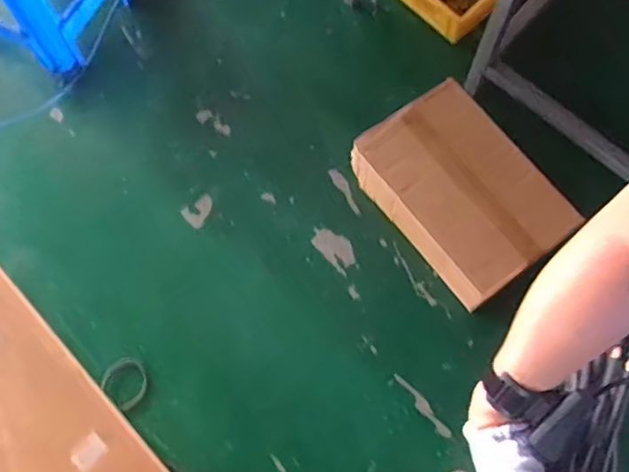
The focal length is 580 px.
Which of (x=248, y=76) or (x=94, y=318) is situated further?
(x=248, y=76)

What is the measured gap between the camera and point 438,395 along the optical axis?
1.451 meters

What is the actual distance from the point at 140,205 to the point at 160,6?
67.9 cm

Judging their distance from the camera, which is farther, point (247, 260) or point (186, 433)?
point (247, 260)

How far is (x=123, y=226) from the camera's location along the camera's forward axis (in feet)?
5.362

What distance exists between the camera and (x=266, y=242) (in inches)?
64.25

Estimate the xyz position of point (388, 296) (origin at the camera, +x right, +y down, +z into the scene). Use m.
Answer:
(0.203, 0.167, 1.560)

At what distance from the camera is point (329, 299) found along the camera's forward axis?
1571mm

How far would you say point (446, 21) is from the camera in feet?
5.676

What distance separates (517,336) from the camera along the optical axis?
0.506 metres

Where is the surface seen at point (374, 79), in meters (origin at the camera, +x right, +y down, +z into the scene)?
(0.197, -0.503, 1.883)

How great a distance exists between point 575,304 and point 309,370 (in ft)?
3.663

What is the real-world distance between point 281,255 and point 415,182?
416mm

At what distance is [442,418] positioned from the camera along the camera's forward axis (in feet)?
4.699

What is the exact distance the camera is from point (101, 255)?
1.615 meters

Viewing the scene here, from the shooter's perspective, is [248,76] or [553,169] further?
[248,76]

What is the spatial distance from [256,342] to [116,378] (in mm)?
357

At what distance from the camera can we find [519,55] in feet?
4.918

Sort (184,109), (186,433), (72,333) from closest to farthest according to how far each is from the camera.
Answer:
(186,433) < (72,333) < (184,109)

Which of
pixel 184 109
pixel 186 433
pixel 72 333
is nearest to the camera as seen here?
pixel 186 433

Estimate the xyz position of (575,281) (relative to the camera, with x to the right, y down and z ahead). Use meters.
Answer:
(0.204, 0.036, 0.442)

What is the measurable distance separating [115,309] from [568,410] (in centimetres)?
133.9

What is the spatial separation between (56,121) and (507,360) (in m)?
1.628
